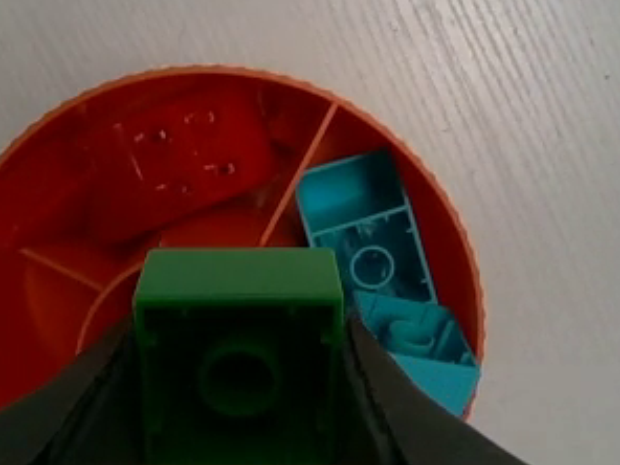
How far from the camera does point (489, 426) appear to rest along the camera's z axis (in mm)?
329

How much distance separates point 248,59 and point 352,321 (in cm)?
18.1

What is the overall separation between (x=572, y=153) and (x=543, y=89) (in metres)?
0.027

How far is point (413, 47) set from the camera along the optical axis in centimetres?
30.1

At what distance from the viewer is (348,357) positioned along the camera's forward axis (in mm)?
122

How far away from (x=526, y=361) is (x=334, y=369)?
212 mm

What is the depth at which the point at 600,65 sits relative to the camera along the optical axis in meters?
0.304

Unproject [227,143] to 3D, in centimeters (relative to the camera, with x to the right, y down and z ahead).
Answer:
(-2.4, -2.6, 23.7)

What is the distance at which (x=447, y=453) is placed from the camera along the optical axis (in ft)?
0.279

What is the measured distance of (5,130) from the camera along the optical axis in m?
0.303

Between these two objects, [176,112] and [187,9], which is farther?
[187,9]

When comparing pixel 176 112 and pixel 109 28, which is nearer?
pixel 176 112

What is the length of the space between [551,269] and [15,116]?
21.1 cm

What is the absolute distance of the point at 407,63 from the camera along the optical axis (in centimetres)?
30.2

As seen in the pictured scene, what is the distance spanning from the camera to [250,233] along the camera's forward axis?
0.229m

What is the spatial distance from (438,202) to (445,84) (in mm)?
98

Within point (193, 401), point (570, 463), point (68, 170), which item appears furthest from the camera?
point (570, 463)

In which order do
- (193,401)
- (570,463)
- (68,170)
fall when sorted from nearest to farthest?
(193,401), (68,170), (570,463)

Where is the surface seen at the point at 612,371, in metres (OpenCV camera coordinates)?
(0.119, 0.055, 0.326)

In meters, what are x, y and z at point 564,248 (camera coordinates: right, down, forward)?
(0.097, 0.006, 0.317)

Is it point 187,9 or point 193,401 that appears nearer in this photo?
point 193,401

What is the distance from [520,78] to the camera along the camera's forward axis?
30.5cm

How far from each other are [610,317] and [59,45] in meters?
0.233
